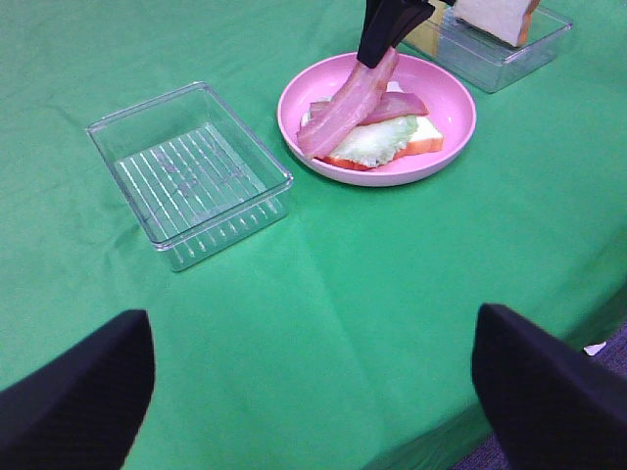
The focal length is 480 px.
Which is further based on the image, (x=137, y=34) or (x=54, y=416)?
(x=137, y=34)

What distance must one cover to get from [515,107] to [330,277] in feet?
1.034

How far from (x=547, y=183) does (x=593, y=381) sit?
0.444 metres

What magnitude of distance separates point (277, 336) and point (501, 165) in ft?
0.949

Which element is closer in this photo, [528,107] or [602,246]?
[602,246]

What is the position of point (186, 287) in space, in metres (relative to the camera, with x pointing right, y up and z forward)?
(-0.108, -0.064, 0.418)

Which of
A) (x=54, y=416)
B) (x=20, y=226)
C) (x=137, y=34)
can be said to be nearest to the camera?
(x=54, y=416)

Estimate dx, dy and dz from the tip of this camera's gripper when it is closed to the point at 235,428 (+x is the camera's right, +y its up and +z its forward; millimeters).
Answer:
(-53, -119, 221)

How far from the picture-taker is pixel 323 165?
1.537ft

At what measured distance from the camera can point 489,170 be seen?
49.6 centimetres

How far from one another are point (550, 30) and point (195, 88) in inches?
17.31

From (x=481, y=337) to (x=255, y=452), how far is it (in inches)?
10.42

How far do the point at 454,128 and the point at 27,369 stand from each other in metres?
0.453

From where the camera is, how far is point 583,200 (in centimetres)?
46.7

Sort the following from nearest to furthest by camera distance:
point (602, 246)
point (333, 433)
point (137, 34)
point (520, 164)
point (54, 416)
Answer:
point (54, 416)
point (333, 433)
point (602, 246)
point (520, 164)
point (137, 34)

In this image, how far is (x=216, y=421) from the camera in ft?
1.132

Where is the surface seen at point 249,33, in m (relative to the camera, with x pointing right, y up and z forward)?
(-0.088, 0.255, 0.688)

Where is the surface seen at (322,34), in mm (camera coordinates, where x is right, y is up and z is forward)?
(16, 251, 680)

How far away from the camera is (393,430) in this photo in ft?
1.110

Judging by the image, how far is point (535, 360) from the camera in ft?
0.303

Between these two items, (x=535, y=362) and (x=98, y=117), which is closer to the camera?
(x=535, y=362)

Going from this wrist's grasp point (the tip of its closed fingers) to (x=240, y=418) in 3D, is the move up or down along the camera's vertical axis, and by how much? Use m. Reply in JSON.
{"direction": "down", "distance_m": 0.114}

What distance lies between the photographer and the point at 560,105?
0.559 metres

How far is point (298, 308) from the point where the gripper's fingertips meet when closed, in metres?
0.284

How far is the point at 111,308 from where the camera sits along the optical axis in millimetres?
407

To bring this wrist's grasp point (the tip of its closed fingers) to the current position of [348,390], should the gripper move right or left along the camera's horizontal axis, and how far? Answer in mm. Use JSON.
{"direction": "right", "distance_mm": 27}

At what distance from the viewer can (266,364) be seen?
1.216ft
